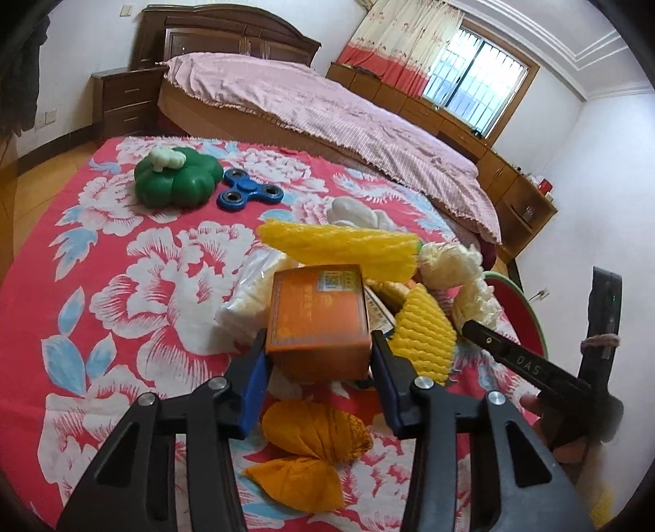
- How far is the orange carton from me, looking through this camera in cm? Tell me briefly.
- About 10.3 centimeters.
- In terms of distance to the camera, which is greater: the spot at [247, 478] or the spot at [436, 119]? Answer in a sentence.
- It's the spot at [436, 119].
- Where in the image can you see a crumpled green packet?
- I can't spot any crumpled green packet.
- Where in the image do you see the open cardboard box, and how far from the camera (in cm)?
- No open cardboard box in view, so I can't say.
